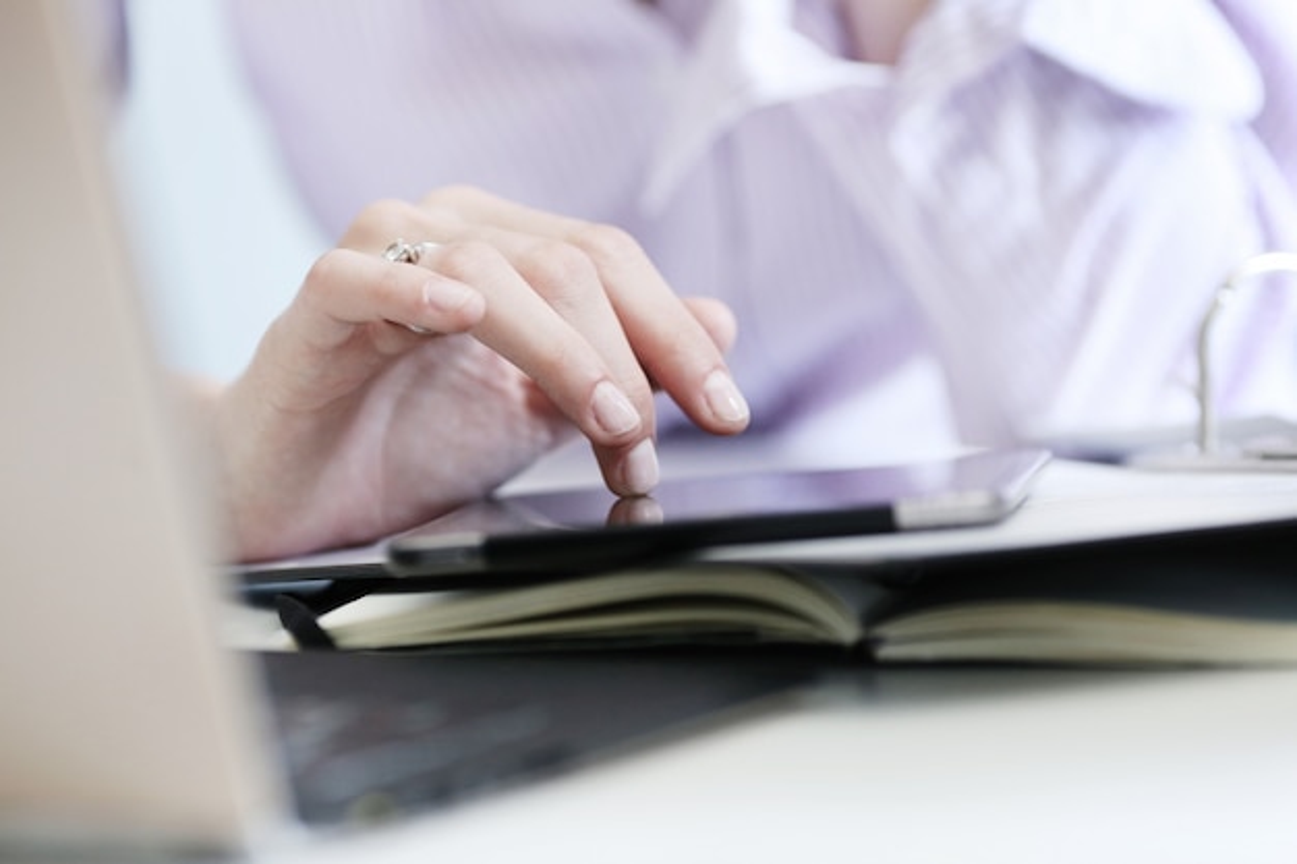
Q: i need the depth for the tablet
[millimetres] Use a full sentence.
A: From where the picture was taken, the tablet is about 577 mm away.
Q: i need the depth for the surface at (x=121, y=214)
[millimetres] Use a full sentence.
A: From where the picture was taken, the surface at (x=121, y=214) is about 442 mm away.
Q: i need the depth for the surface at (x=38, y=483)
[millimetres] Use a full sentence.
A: From where the picture was taken, the surface at (x=38, y=483) is about 453 mm away.
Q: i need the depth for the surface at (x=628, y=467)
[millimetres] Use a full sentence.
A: From where the picture was taken, the surface at (x=628, y=467) is about 768 mm away.
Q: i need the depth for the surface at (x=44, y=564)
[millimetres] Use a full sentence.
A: From where the picture was taken, the surface at (x=44, y=564) is about 455 mm away.
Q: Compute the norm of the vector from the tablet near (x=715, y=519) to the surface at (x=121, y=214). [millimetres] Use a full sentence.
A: In the real scene, the tablet near (x=715, y=519) and the surface at (x=121, y=214) are separated by 200 mm, point to point.
